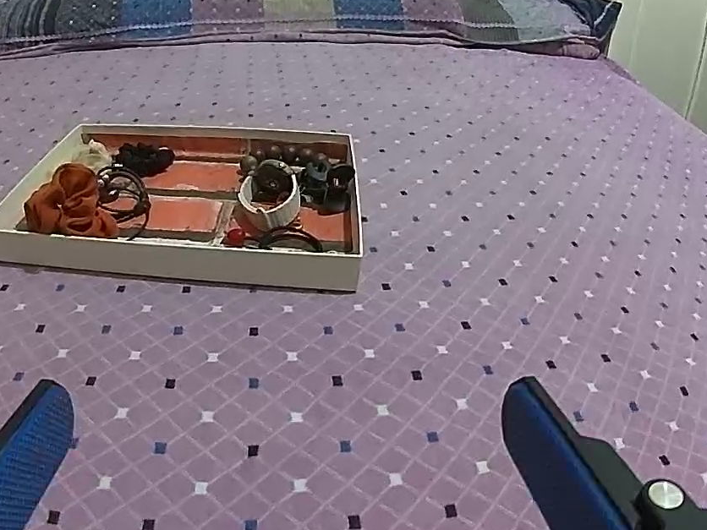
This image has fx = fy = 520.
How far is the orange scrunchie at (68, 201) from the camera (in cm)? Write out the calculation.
Actual size: about 6.0 cm
Edge pixels: (70, 235), (74, 162)
Size in pixels = sqrt((74 - 70)^2 + (235 - 162)^2) = 73 px
Distance from the camera = focal length * actual size / size in pixels = 520 * 6.0 / 73 = 42.7 cm
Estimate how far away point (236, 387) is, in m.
0.318
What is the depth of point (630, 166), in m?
0.625
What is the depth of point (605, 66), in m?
1.148
